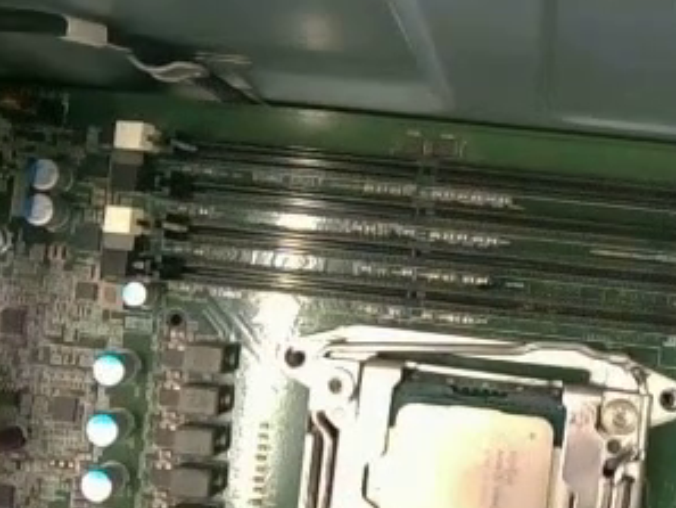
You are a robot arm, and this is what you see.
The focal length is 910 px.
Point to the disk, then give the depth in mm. This photo doesn't show any disk.
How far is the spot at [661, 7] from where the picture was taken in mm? 130 millimeters, roughly.
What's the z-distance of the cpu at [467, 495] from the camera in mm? Depth: 216 millimeters.
